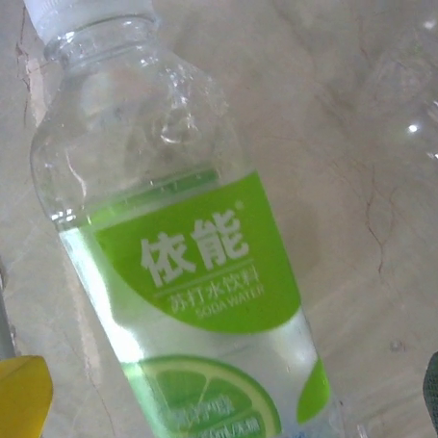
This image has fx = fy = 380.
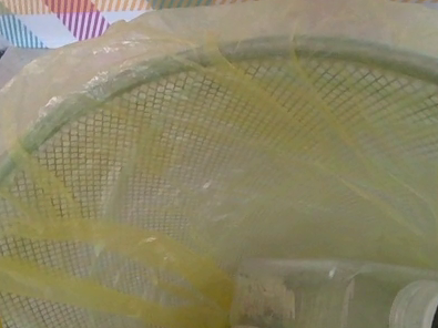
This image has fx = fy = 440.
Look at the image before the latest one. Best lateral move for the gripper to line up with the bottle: left.
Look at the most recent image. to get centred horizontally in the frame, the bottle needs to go left.
